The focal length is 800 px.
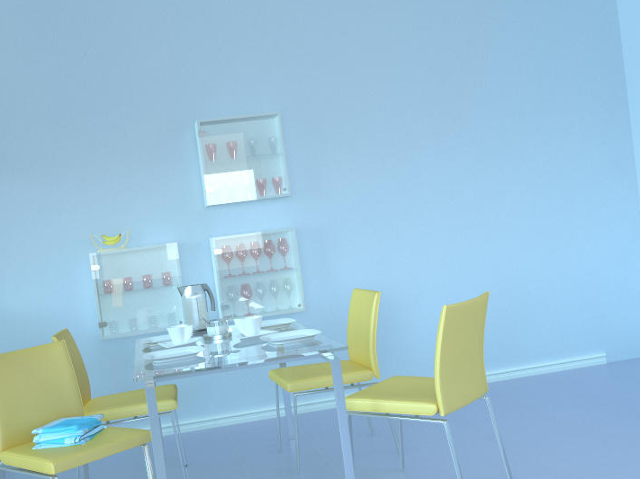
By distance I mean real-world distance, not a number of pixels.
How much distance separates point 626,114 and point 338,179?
5.86ft

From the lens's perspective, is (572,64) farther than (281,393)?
Yes

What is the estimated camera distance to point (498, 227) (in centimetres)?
466

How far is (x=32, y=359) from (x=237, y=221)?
1660mm

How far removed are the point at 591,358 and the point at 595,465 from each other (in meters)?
1.85

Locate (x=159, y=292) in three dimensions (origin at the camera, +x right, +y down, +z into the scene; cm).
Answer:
(-83, 27, 408)

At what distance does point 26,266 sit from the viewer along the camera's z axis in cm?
408

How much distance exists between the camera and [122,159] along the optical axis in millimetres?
4198

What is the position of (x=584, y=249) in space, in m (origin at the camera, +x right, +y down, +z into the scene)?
(1.54, 0.06, 4.78)

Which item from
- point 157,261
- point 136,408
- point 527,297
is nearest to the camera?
point 136,408

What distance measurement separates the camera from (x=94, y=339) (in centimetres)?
415

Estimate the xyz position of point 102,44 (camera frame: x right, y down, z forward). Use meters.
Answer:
(-1.15, -1.03, 4.18)

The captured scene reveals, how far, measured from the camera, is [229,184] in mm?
4162

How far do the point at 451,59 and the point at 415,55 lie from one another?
0.70ft

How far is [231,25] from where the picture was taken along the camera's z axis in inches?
171

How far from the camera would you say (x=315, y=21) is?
4441mm

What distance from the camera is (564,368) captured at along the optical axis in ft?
15.5

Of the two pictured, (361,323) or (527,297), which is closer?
(361,323)

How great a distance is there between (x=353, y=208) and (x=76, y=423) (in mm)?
2205

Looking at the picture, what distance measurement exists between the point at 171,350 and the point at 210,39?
1976 millimetres

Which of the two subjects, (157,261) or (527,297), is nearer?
(157,261)

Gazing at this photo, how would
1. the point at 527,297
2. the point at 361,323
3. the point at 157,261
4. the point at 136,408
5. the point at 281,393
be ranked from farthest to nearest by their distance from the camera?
the point at 527,297 → the point at 281,393 → the point at 157,261 → the point at 361,323 → the point at 136,408

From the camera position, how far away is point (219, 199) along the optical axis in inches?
163
